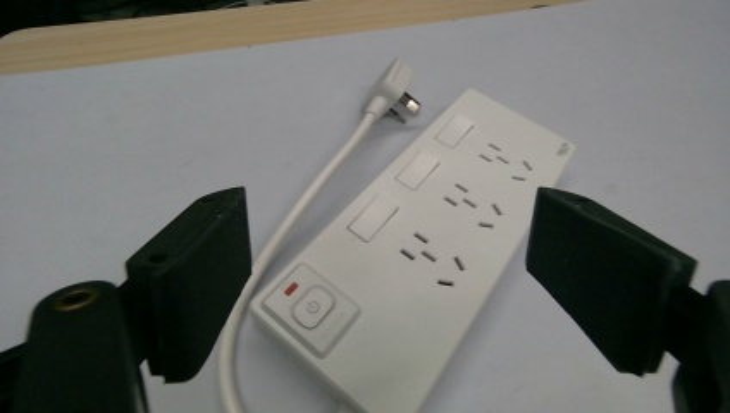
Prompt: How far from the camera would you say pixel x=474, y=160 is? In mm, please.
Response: Somewhere near 229 millimetres.

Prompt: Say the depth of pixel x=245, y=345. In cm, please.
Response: Approximately 18.0 centimetres.

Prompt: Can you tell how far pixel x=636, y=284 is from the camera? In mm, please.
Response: Around 73 millimetres.

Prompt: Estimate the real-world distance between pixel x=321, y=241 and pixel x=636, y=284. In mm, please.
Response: Somewhere around 138 millimetres.

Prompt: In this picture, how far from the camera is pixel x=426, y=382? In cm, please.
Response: Maybe 15.6 centimetres.

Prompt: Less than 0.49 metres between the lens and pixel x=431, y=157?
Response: Yes.

